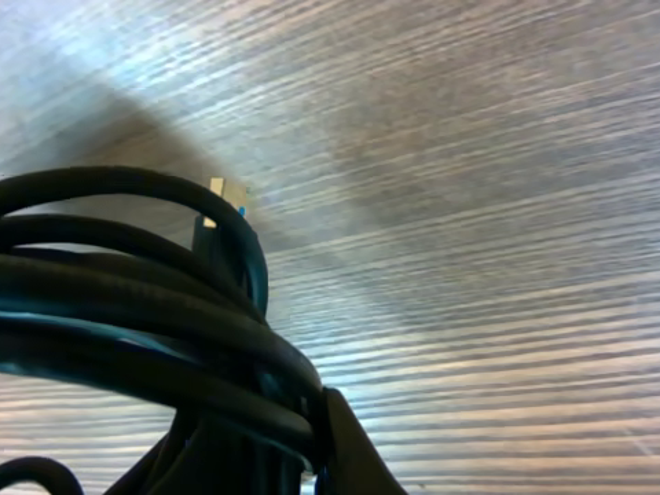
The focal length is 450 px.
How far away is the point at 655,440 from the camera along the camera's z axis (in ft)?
0.590

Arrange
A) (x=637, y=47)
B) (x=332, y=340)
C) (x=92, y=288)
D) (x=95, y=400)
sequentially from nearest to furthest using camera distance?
(x=92, y=288)
(x=637, y=47)
(x=332, y=340)
(x=95, y=400)

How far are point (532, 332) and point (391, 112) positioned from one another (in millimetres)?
98

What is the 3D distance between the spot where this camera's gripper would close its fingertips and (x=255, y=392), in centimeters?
1.9

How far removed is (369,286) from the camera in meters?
0.184

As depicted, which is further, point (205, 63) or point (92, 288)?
point (205, 63)

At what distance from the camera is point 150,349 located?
0.217ft

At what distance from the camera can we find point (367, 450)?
0.067 meters

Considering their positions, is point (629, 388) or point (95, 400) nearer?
point (629, 388)

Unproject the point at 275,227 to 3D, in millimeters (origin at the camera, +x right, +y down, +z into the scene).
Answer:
(-23, -8, 184)

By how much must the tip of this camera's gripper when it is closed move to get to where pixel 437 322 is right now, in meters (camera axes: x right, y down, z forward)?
(0.052, -0.005, 0.088)

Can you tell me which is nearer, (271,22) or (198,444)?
(198,444)

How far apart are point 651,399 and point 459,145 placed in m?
0.118

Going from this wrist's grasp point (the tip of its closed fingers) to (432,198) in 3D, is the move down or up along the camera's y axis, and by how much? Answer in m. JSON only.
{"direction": "up", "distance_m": 0.052}

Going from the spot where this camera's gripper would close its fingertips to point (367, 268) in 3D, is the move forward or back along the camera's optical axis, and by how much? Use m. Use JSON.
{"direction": "forward", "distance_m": 0.087}

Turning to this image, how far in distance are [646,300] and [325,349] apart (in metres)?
0.119

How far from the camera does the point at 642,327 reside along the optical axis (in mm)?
166

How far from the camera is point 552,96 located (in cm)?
14.8

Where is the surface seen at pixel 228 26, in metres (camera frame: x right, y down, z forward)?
(-0.037, -0.081, 0.160)

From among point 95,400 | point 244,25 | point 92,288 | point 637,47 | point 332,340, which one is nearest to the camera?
point 92,288

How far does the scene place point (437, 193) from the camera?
16.5cm

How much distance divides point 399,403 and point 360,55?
0.143 metres

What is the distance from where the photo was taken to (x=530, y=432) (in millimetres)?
190

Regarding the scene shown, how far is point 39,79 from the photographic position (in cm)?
18.4

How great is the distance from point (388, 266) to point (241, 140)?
0.251 feet

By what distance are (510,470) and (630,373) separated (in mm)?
65

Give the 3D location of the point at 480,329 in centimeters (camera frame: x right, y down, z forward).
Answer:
(5.8, 3.2, 18.0)
